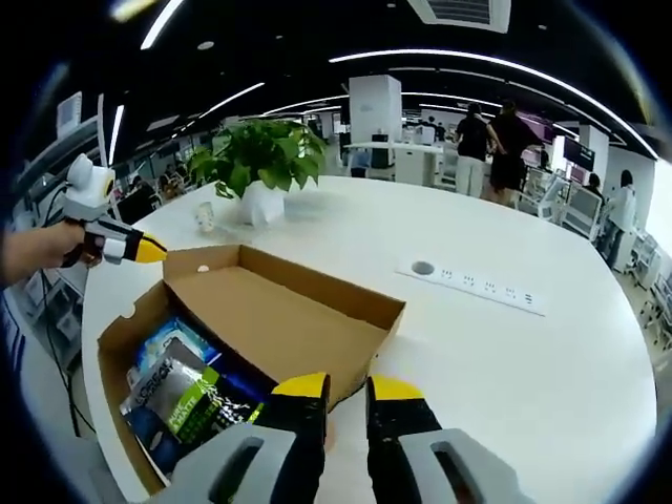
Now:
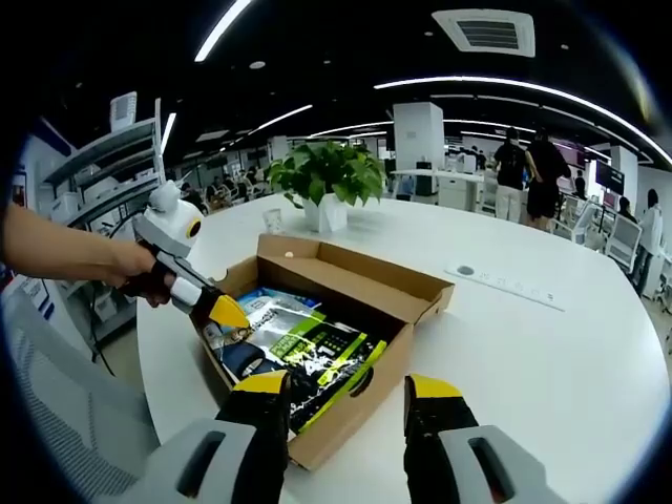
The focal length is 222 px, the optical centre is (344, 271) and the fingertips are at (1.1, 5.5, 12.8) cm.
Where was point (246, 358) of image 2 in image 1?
[149, 429]
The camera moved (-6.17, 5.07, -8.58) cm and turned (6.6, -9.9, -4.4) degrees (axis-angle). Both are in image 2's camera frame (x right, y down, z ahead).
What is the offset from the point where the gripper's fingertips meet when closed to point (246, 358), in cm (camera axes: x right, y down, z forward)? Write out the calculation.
Same point in image 1: (149, 429)
Lens distortion: too large to triangulate
Depth ≈ 19.5 cm
Right of the camera ≈ -9.9 cm
Down from the camera ≈ 8.8 cm
Offset = (right, down, depth) - fingertips = (-9.9, 8.8, 19.5) - (1.1, 5.5, 12.8) = (-11.0, 3.3, 6.7) cm
Between the fingers? no
